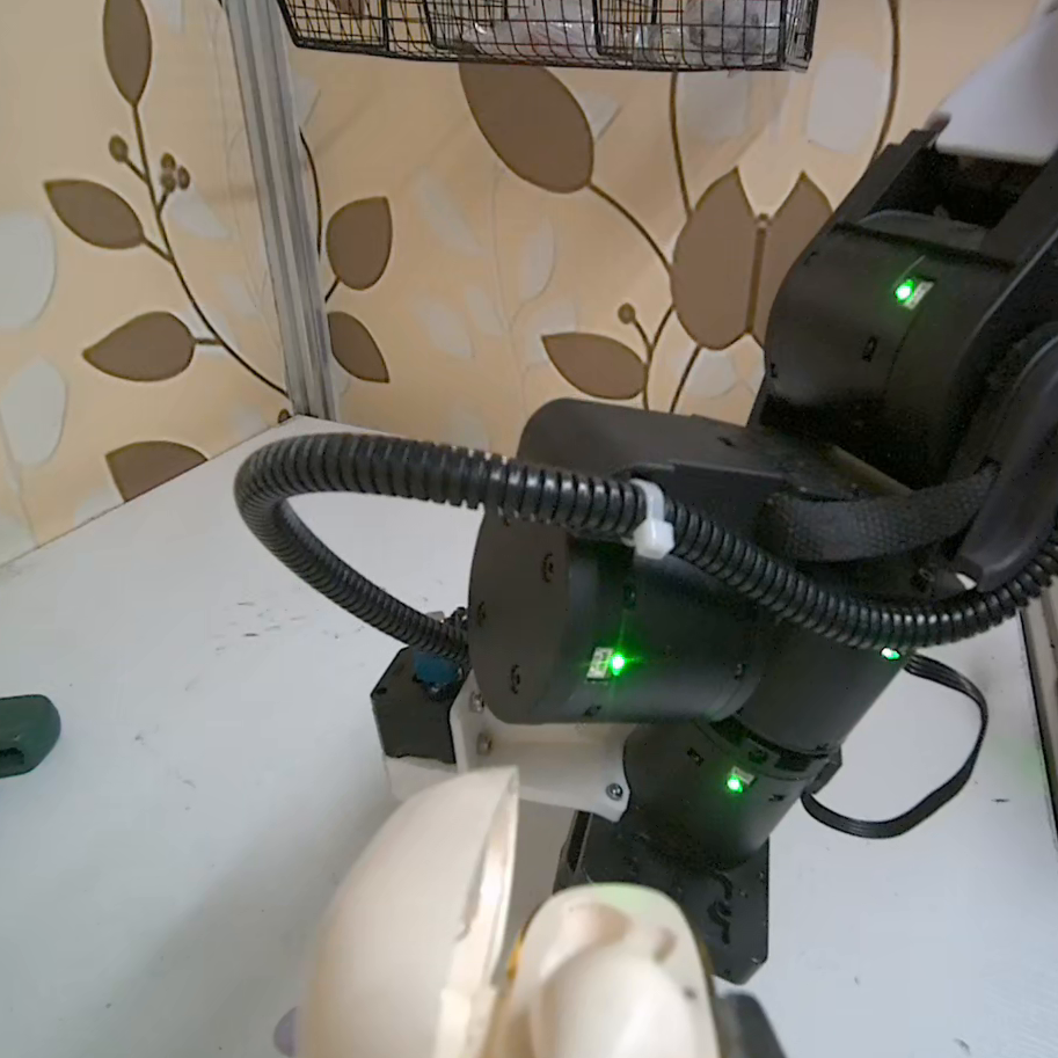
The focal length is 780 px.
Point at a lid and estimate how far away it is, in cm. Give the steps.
Pixel: (416, 1030)
Edge pixels: (316, 950), (495, 994)
Size in pixels = √((495 - 316)² + (994 - 950)²) = 184 px
Physical size ≈ 1.7 cm
Depth = focal length · physical size / size in pixels = 780 · 1.7 / 184 = 7.2 cm
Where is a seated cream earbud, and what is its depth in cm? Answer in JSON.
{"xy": [608, 1016], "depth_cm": 6.7}
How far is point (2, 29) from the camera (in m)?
0.53
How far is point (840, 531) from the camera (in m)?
0.16
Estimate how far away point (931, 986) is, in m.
0.33
